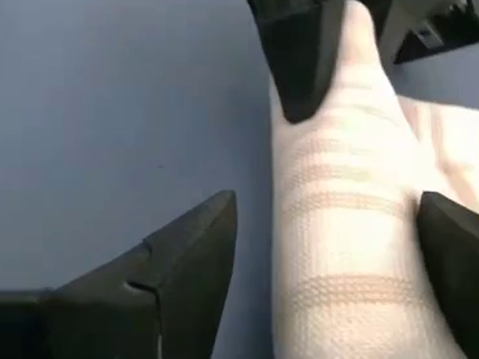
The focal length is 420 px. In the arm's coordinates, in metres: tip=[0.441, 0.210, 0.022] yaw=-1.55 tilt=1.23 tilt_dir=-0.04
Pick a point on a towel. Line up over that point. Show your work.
Towel: at (348, 221)
Spot straight below the gripper: (330, 205)
Gap right in the image ~ 0.002 m
Gap up in the image ~ -0.012 m
Image right, in the arm's axes = (cos(yaw), sin(yaw)) = (cos(-1.55), sin(-1.55)) = (0.021, -1.000)
Image up, in the arm's axes = (-sin(yaw), cos(yaw)) = (1.000, 0.021)
Move = gap right * image right + gap up * image up = 0.002 * (0.021, -1.000) + (-0.012) * (1.000, 0.021) = (-0.012, -0.002) m
New position = tip + move = (0.441, 0.210) + (-0.012, -0.002) = (0.429, 0.208) m
Length of the move = sqrt((-0.012)**2 + (-0.002)**2) = 0.012 m
Lined up before moving (within 0.02 m)? 0.012 < 0.02, so yes
